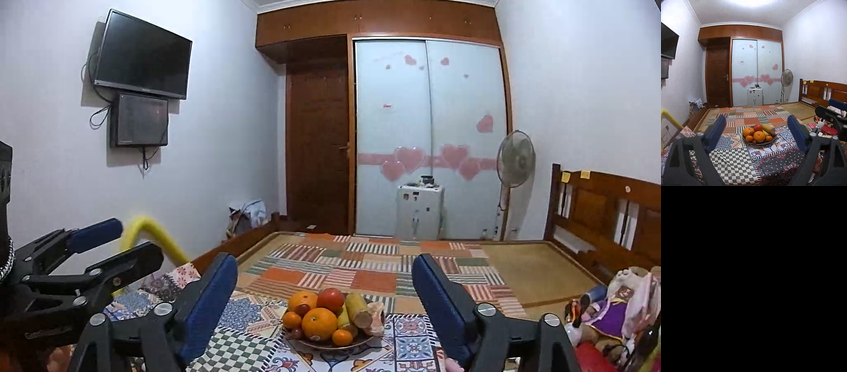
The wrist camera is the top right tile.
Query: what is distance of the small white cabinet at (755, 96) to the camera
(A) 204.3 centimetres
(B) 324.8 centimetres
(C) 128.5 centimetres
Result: A
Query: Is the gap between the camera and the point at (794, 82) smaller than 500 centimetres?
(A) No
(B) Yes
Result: B
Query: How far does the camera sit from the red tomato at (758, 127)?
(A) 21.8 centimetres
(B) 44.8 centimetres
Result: B
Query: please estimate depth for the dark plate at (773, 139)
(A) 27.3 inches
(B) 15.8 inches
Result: B
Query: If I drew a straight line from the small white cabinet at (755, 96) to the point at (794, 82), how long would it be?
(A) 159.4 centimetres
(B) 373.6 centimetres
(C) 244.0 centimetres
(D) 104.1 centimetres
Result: D
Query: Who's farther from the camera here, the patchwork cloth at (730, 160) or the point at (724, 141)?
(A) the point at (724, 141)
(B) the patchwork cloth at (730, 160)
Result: A
